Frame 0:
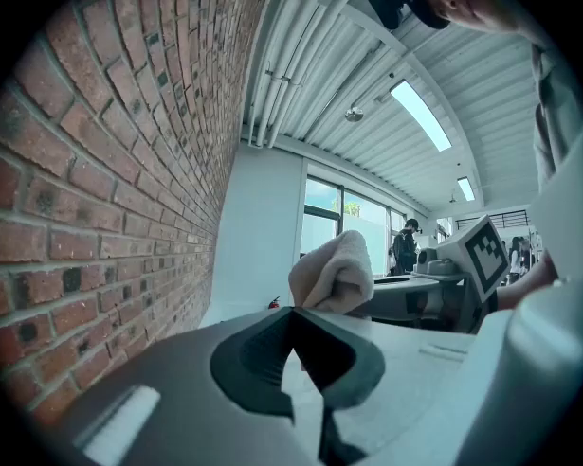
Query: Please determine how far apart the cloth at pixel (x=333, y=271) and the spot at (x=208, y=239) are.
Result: The distance is about 4.4ft.
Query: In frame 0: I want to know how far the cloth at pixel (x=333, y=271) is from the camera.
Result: 0.4ft, roughly.
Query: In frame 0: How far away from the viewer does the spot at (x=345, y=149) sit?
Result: 7.1ft, roughly.
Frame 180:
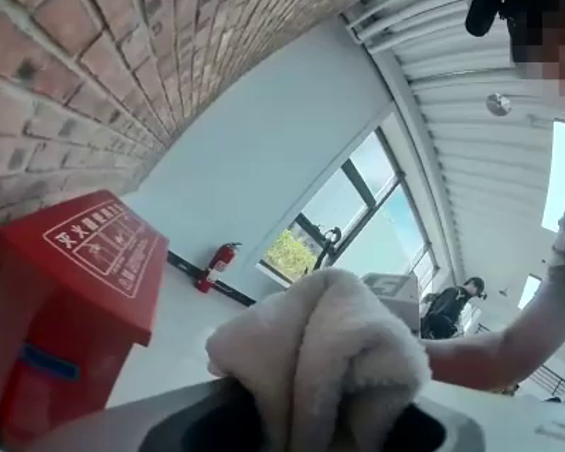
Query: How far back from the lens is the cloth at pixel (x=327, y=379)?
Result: Its depth is about 0.2ft.
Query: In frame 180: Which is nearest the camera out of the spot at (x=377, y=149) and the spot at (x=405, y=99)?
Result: It's the spot at (x=405, y=99).
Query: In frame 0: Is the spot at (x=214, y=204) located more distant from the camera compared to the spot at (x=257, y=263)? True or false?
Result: False.
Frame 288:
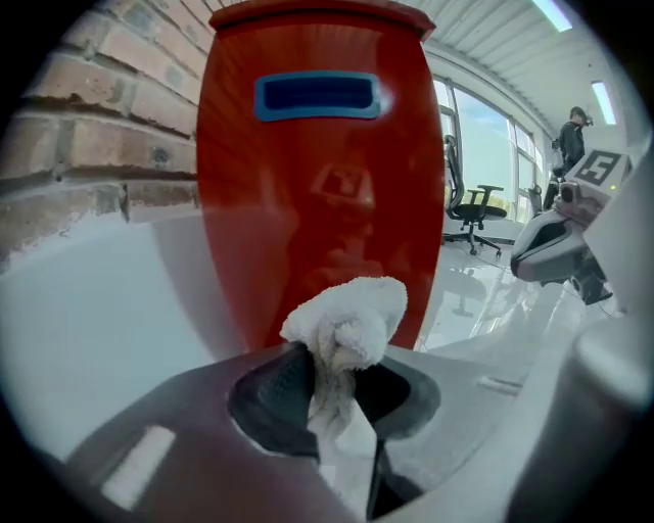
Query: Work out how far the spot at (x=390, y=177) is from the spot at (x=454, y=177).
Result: About 6.0ft, straight-line.
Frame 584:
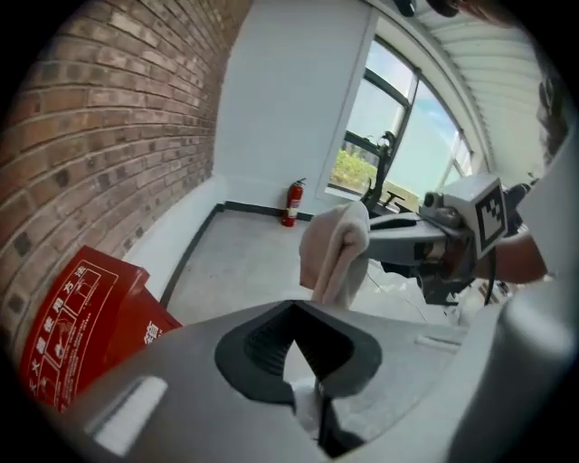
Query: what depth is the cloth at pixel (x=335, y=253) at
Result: Looks like 0.4ft.
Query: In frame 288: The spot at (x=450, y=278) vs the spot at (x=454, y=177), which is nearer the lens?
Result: It's the spot at (x=450, y=278).
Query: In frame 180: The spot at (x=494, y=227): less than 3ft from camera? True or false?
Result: False.
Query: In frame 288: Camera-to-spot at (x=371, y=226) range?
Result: Looks like 0.4ft.
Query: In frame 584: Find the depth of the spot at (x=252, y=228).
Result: It's 4.0ft away.
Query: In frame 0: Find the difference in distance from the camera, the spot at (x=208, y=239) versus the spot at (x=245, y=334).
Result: About 3.7ft further away.
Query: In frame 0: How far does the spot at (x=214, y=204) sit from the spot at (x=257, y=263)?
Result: Roughly 3.1ft.
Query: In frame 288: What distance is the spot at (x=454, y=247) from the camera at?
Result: Somewhere near 4.3ft.
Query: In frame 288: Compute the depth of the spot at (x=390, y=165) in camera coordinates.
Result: Close to 0.3ft.
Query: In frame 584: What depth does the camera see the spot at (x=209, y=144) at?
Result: Depth: 2.9ft.
